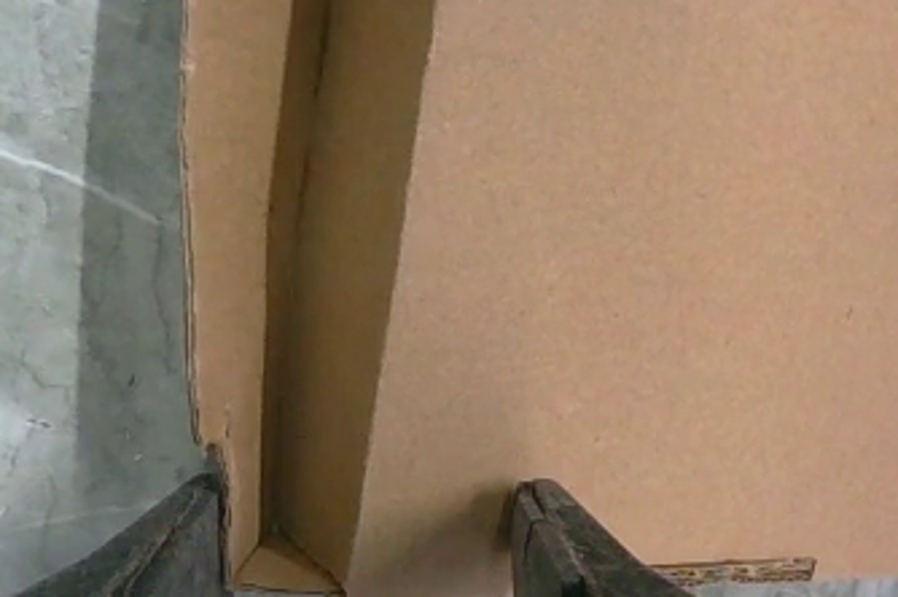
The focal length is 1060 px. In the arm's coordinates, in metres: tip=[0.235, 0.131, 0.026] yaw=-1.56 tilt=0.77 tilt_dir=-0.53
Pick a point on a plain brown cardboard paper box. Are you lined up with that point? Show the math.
Plain brown cardboard paper box: at (646, 208)
Going straight down, the gripper lands at: (390, 488)
Error right in the image ≈ 0.037 m
Error up in the image ≈ 0.039 m
Image right, in the arm's axes = (cos(yaw), sin(yaw)) = (cos(-1.56), sin(-1.56)) = (0.011, -1.000)
Image up, in the arm's axes = (-sin(yaw), cos(yaw)) = (1.000, 0.011)
Move = error right × image right + error up × image up = 0.037 × (0.011, -1.000) + 0.039 × (1.000, 0.011) = (0.039, -0.037) m
Target = tip + move = (0.235, 0.131) + (0.039, -0.037) = (0.274, 0.094) m
Distance to move = √(0.039² + (-0.037)²) = 0.054 m
Lined up (within 0.02 m)? 0.054 ≥ 0.02, so no
